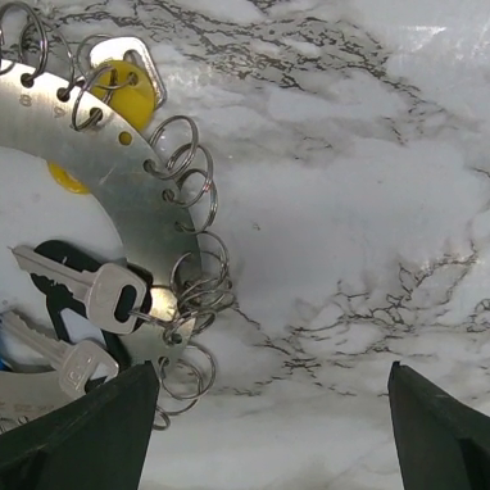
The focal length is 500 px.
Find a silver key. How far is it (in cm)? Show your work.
Location: (100, 287)
Opposite edges: (18, 263), (138, 307)
Size in pixels = √((138 - 18)² + (307 - 263)²) = 128 px
Actual size ≈ 4.9 cm
Depth = focal length × actual size / size in pixels = 500 × 4.9 / 128 = 19.1 cm
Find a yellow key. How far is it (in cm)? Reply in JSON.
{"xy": [134, 101], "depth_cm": 16.7}
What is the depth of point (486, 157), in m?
0.181
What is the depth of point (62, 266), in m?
0.185
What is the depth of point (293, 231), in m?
0.189
